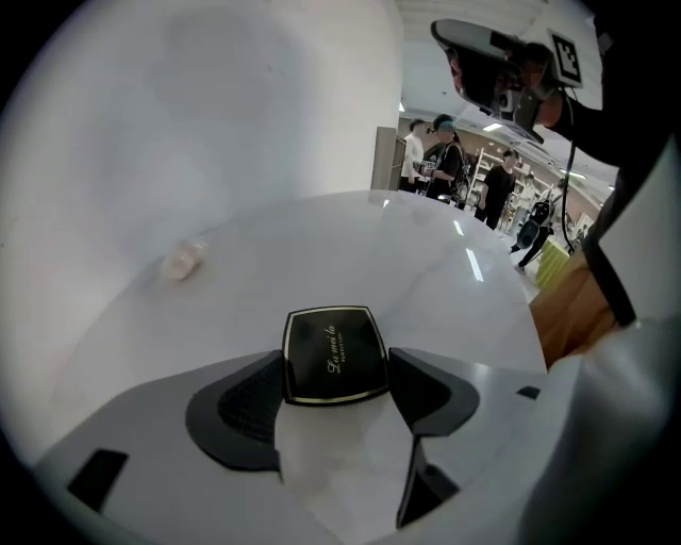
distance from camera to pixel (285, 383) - 9.4 centimeters
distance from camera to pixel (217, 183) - 23.8 centimeters
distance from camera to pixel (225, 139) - 20.9 centimeters
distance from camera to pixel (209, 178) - 21.8 centimeters
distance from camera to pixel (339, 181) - 66.2 centimeters
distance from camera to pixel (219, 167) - 22.8 centimeters
